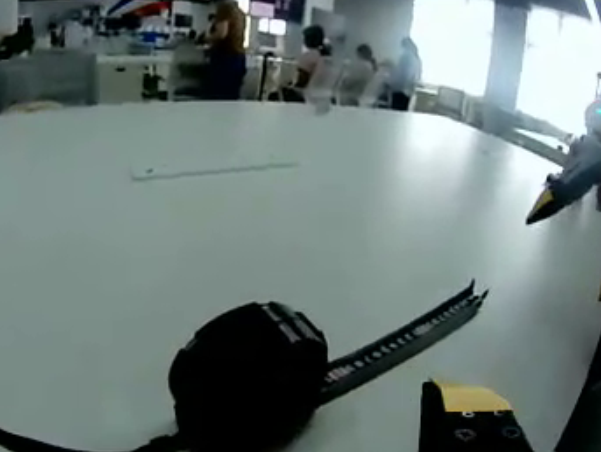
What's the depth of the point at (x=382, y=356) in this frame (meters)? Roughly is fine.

About 0.27 m

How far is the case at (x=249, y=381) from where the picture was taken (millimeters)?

About 159 mm

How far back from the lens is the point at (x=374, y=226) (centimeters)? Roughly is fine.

About 50 cm

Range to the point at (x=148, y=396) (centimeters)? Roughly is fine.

About 21 cm

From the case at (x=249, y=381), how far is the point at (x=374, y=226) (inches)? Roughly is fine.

About 14 in

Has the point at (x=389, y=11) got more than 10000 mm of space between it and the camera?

No

